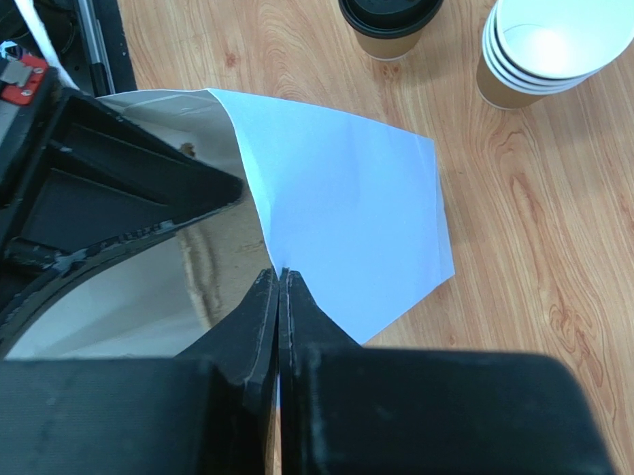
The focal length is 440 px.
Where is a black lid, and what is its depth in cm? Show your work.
Pixel: (388, 11)
Edge pixels: (342, 11), (437, 11)
Apparent span = 437 − 342 = 95 px
Real span ≈ 7.6 cm
Distance from the camera = focal length × real span / apparent span = 440 × 7.6 / 95 = 35.2 cm
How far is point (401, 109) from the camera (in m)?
0.443
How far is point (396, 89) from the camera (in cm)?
44.5
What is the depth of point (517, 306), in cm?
41.7
